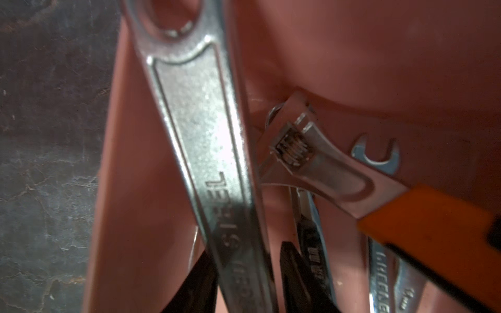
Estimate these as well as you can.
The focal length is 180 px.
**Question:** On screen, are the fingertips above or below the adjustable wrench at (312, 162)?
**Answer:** below

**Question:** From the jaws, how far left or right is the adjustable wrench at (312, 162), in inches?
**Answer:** right: 1.2in

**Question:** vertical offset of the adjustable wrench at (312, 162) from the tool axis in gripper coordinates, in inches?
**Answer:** up: 1.9in

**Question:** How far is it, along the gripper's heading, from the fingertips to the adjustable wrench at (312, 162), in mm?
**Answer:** 10mm

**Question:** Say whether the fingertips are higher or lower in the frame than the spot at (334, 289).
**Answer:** higher

